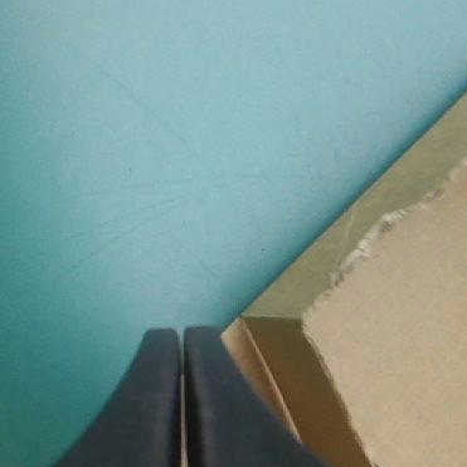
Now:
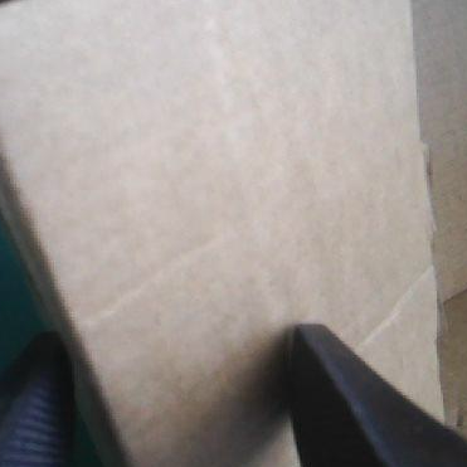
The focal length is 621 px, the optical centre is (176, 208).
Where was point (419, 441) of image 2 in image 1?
on the gripper
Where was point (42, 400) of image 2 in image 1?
on the gripper
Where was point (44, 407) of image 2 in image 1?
on the gripper
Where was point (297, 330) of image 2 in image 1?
on the gripper
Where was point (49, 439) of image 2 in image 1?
on the gripper
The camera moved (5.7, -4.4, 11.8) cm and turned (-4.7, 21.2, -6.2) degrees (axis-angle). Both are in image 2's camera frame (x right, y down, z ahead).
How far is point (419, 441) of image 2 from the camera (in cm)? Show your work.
Match in image 1: it moves with the camera, so can't triangulate
Depth by eye ~ 7.7 cm
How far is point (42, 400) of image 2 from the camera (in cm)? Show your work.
Match in image 1: it moves with the camera, so can't triangulate
Depth by eye ~ 9.6 cm
